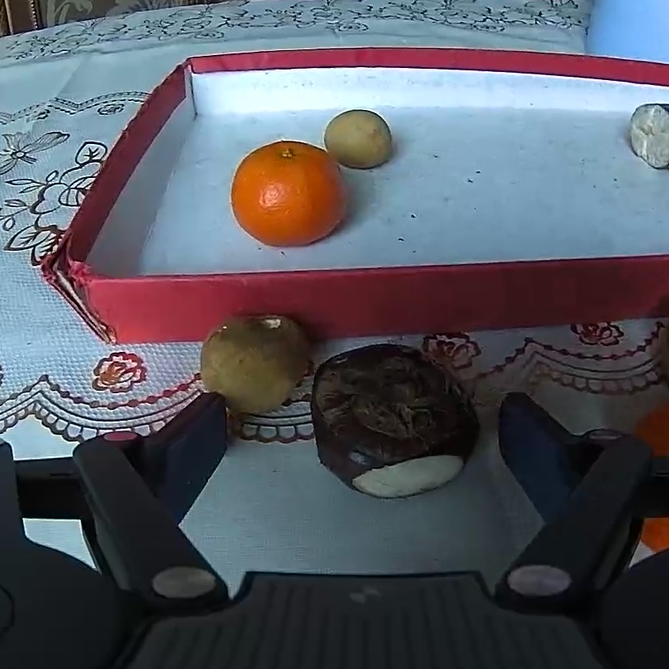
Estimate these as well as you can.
In the picture, does the path from the small tan round fruit at pixel (357, 138) to the shallow red cardboard tray at pixel (393, 299) go down or up? Format: JSON
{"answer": "down"}

Does the small tan round fruit at pixel (357, 138) measure over 20 millimetres across? Format: JSON
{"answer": true}

Looking at the small tan round fruit at pixel (357, 138), would the shallow red cardboard tray at pixel (393, 299) have to come closer to the camera or go farther from it to end up there? Format: JSON
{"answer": "farther"}

To bring the shallow red cardboard tray at pixel (393, 299) to the red-rimmed tray at pixel (514, 208), should the robot move it toward the left or the right side of the image? Format: JSON
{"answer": "right"}

Compared with the small tan round fruit at pixel (357, 138), which side is the red-rimmed tray at pixel (514, 208) on in the image, left or right? Format: JSON
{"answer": "right"}

